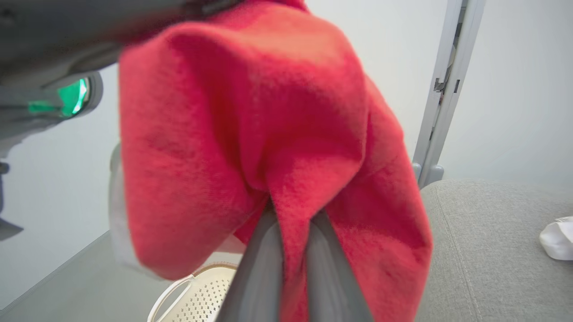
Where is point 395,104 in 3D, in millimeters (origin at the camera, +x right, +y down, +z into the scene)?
(325, -165, 649)

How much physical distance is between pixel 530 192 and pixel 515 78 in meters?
0.35

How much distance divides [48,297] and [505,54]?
1393mm

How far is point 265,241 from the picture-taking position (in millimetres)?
68

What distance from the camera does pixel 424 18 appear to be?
0.54 metres

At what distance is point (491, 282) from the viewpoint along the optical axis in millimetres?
242

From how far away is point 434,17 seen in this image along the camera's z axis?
1.756 feet

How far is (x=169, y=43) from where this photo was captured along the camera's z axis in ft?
0.21

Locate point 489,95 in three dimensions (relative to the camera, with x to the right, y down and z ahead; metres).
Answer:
(0.540, -0.170, 0.563)

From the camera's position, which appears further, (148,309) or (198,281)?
(148,309)

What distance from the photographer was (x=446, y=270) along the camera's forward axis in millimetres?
286

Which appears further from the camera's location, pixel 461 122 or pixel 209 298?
pixel 461 122

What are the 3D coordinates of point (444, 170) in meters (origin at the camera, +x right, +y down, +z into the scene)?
(0.498, 0.034, 0.680)

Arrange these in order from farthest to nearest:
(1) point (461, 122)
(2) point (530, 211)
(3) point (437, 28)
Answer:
(1) point (461, 122)
(3) point (437, 28)
(2) point (530, 211)

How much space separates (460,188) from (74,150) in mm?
942

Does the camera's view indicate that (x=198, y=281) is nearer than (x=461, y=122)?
Yes

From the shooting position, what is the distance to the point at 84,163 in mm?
620

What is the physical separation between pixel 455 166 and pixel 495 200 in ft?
1.19

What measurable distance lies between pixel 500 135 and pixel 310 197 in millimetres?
788

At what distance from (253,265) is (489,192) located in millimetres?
481

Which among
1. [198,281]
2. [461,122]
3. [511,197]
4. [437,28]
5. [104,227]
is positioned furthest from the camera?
[104,227]

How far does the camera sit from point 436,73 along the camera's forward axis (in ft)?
1.92

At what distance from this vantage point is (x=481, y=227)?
1.017ft
